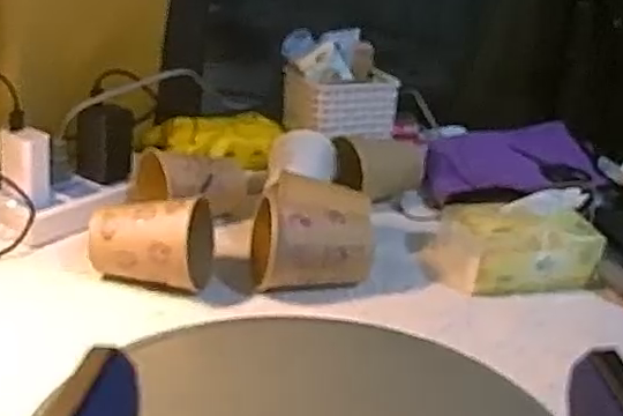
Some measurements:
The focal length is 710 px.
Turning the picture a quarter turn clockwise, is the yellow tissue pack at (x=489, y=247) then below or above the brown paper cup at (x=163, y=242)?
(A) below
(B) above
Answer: (A) below
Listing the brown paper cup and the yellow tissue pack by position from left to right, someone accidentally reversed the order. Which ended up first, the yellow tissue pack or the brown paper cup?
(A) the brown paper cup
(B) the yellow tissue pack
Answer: (B) the yellow tissue pack
